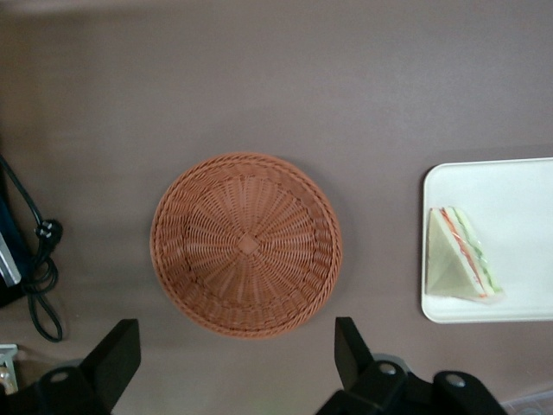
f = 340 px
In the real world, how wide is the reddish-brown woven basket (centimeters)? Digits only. 29.0
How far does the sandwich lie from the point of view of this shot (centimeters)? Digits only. 48.0
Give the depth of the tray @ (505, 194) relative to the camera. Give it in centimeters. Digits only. 52.2
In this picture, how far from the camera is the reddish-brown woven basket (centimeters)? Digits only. 55.1
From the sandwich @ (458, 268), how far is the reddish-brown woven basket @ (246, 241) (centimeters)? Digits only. 32.1
